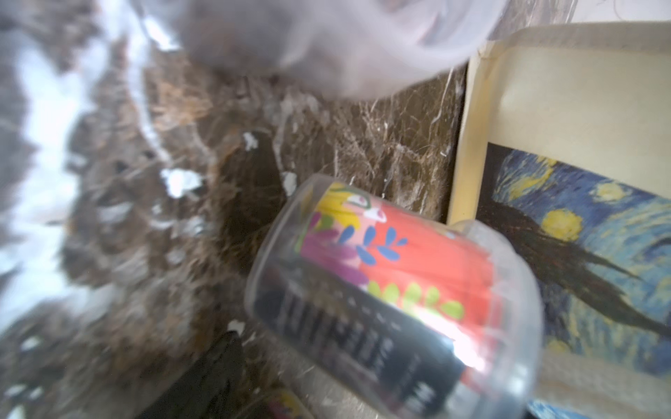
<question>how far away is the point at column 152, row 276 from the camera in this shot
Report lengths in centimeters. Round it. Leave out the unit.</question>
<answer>7</answer>
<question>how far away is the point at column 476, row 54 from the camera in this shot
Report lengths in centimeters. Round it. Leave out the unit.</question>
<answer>18</answer>
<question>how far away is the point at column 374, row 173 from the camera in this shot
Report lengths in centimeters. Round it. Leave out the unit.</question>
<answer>14</answer>
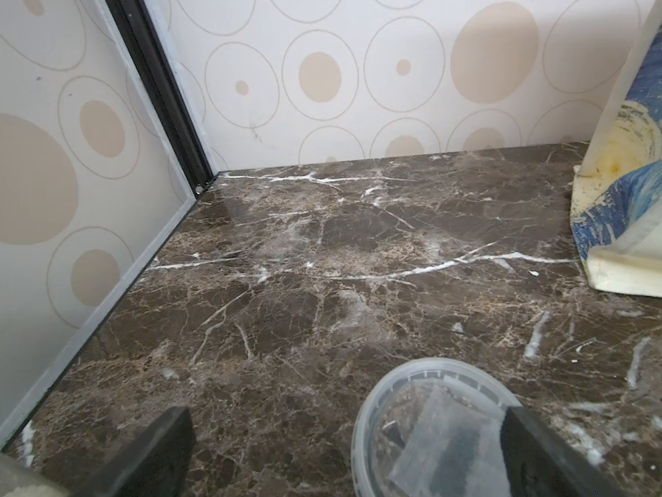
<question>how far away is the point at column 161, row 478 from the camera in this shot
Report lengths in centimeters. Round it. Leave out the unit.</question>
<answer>8</answer>
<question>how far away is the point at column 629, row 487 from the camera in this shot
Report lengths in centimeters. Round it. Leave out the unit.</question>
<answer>14</answer>
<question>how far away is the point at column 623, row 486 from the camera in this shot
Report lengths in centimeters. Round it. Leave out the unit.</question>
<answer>14</answer>
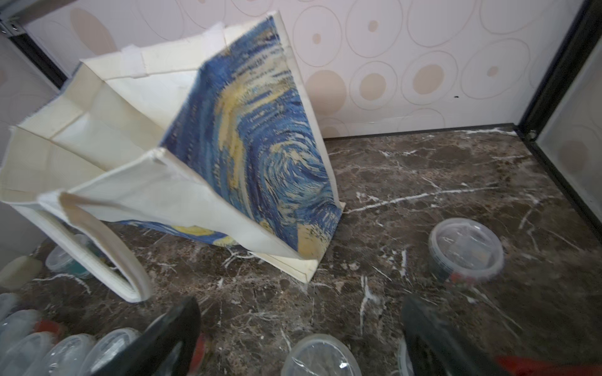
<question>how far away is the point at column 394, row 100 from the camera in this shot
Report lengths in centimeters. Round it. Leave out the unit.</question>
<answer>49</answer>
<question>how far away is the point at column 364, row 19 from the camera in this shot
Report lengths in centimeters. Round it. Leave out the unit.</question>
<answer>40</answer>
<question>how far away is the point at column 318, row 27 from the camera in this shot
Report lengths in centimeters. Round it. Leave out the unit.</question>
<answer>43</answer>
